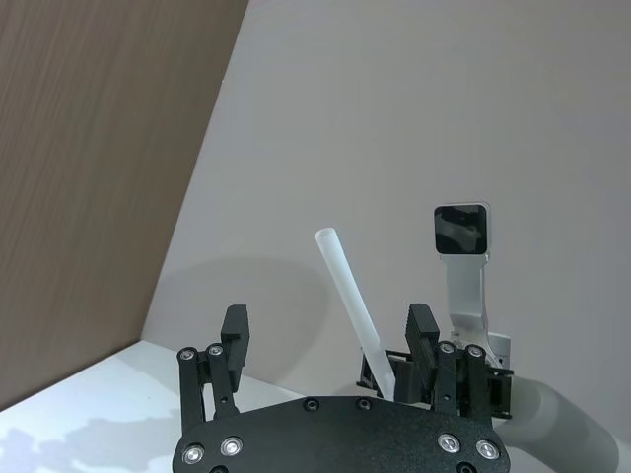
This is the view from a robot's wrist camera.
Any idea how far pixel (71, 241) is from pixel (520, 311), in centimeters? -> Straight-line distance, pixel (71, 241) to pixel (520, 311): 68.4 cm.
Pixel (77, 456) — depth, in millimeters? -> Pixel (77, 456) has a depth from the camera of 396 mm.
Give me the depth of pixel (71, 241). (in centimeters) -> The camera sees pixel (71, 241) at a depth of 45.3 cm.
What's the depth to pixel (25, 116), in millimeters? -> The distance between the lens and pixel (25, 116) is 336 mm.
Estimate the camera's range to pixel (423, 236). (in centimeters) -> From where the picture was taken, pixel (423, 236) is about 70.1 cm away.
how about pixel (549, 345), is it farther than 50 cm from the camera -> Yes.
